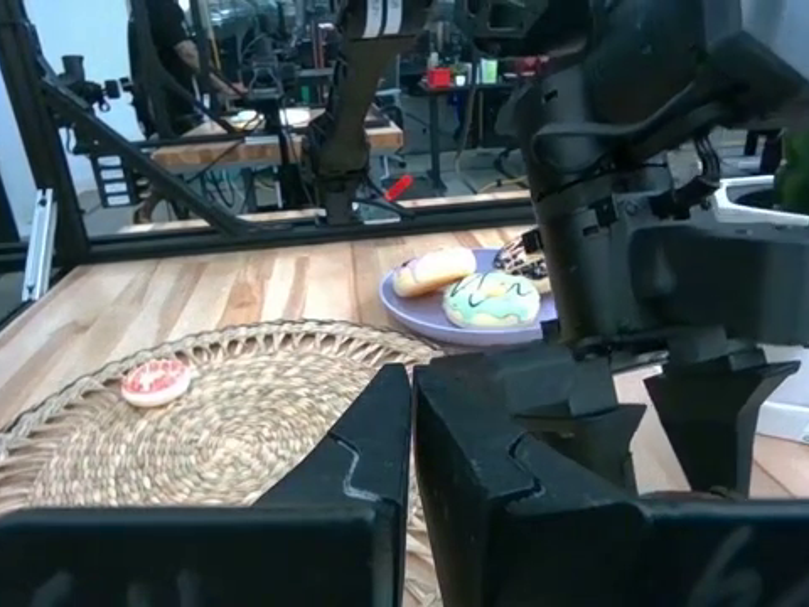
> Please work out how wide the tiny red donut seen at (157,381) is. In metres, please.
0.050 m
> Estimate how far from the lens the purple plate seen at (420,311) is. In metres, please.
0.513 m
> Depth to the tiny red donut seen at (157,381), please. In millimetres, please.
407 mm
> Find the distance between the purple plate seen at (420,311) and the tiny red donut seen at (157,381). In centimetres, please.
23.7 cm
